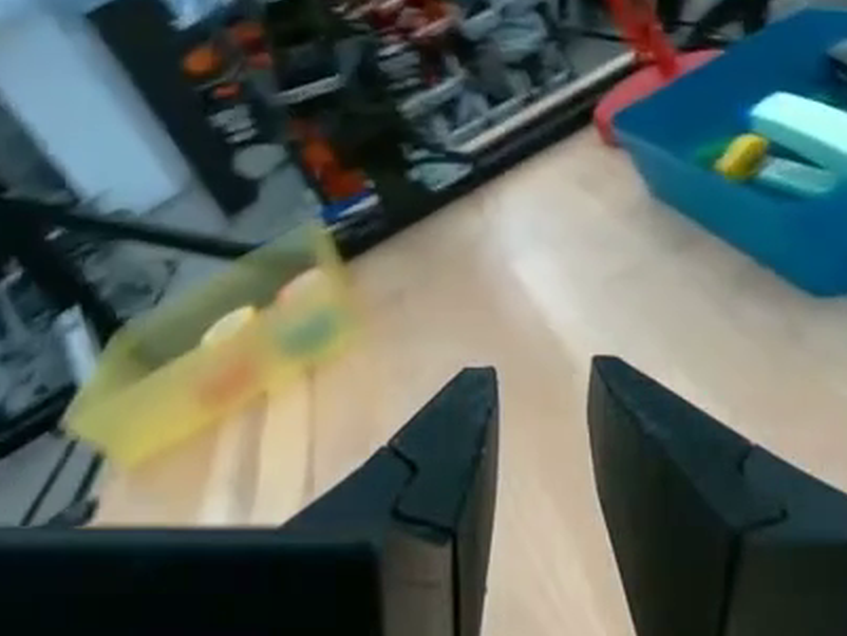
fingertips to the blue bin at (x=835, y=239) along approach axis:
226 mm
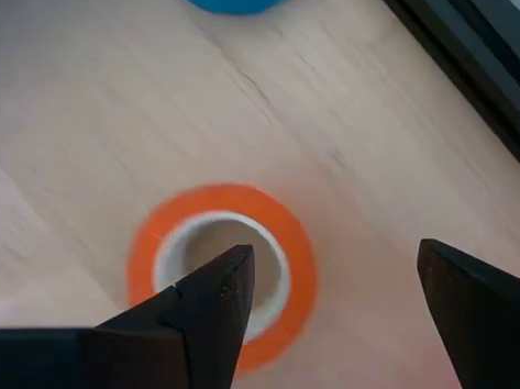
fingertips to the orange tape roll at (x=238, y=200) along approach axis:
29 mm
